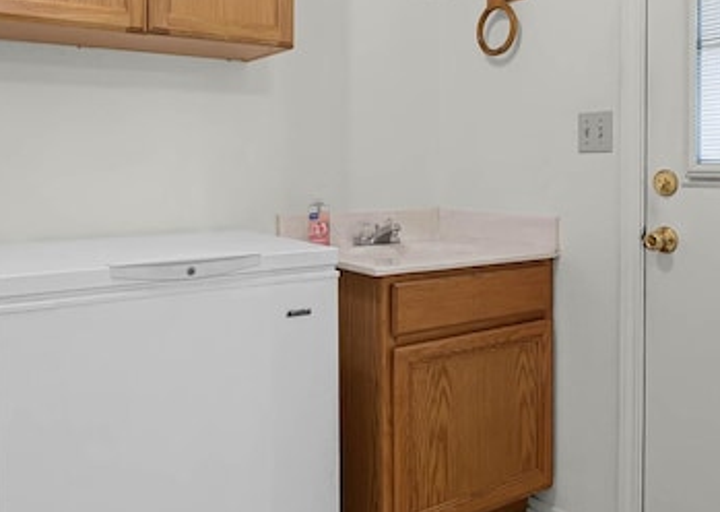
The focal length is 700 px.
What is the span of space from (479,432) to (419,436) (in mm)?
225

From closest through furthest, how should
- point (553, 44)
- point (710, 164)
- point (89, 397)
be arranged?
point (89, 397) < point (710, 164) < point (553, 44)

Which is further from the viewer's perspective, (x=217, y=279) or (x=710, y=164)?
(x=710, y=164)

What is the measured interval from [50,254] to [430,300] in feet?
3.21

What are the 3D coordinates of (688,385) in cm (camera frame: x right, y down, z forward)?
(87, 34, 191)

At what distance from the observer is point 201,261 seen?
1.48 meters

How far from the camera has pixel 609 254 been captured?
2.07 metres

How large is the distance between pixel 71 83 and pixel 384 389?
3.93 feet

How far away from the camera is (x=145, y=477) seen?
58.2 inches

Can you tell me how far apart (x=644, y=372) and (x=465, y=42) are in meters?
1.26

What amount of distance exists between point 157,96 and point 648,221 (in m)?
1.45

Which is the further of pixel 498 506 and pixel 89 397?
pixel 498 506

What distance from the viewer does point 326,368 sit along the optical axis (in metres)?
1.71

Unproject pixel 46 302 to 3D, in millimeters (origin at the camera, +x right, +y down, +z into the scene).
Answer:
(-610, 88, 1347)

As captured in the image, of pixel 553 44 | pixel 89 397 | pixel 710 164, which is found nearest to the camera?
pixel 89 397

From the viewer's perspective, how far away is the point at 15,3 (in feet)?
4.92

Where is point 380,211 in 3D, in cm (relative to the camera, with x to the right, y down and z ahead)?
(7, -16, 250)

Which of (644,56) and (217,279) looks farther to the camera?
(644,56)

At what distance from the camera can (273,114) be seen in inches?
88.1

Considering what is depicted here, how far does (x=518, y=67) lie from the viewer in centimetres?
229

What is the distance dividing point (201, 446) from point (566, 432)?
1240 millimetres

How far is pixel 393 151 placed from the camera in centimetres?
253

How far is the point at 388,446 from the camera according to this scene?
6.29 feet
